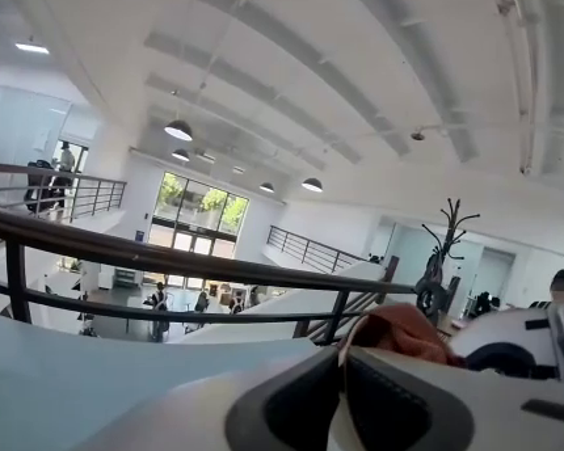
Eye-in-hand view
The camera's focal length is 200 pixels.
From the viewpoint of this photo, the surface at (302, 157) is 5.57 metres away.
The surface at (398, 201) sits 3.78 metres from the camera.
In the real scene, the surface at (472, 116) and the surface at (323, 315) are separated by 3.19 metres, point to point.
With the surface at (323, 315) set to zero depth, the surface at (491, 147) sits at 1.06 metres.
